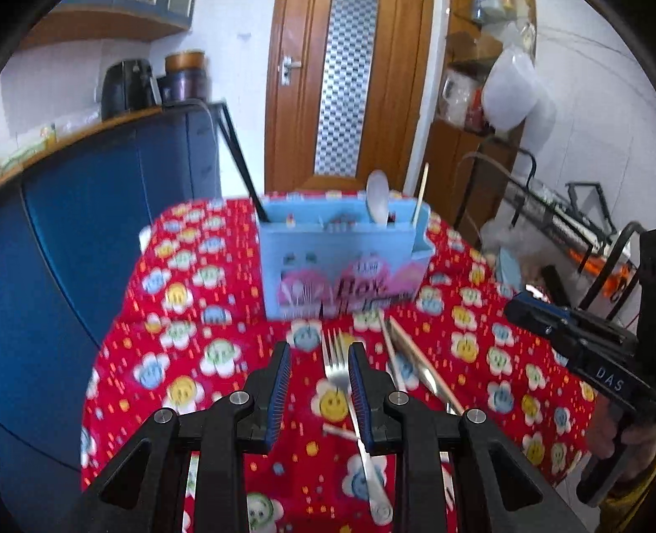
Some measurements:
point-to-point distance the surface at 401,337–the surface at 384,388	7.1 inches.
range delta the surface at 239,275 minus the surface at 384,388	8.9 inches.
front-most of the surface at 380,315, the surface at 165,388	The surface at 165,388.
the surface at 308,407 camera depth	7.5 inches.
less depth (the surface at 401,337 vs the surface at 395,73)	The surface at 401,337.
